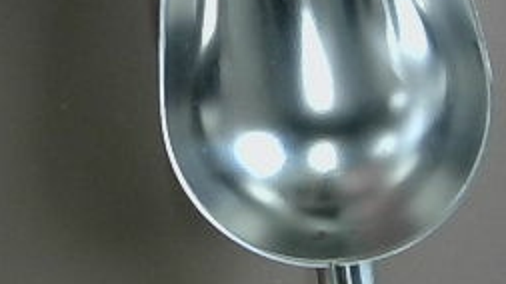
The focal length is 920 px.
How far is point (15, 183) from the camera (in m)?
0.318
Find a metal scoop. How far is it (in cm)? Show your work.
Pixel: (325, 73)
Endpoints: (171, 156), (479, 156)
Apparent size = 479 - 171 = 308 px
Physical size ≈ 9.1 cm
Distance = focal length * physical size / apparent size = 920 * 9.1 / 308 = 27.2 cm
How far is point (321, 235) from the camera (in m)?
0.280
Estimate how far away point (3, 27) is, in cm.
30.3
